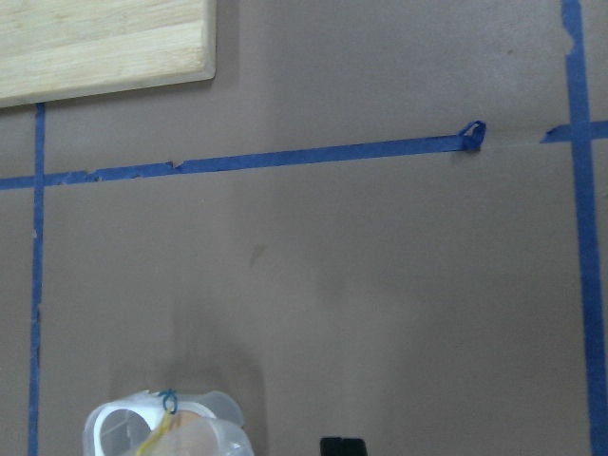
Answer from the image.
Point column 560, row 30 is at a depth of 25.5cm.
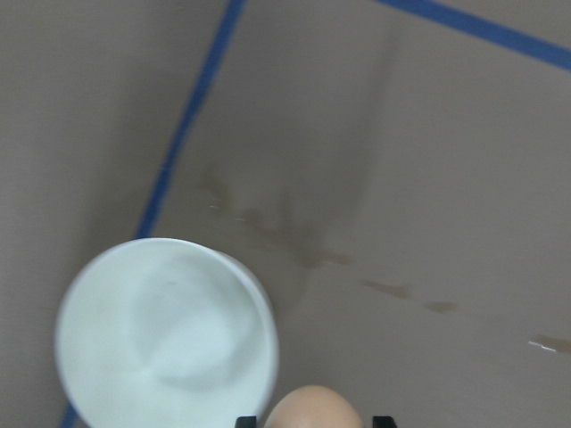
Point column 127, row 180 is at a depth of 27.1cm.
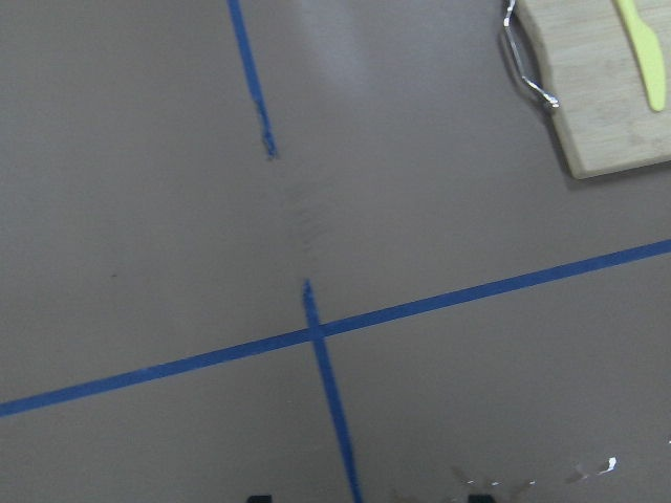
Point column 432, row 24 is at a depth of 43.0cm.
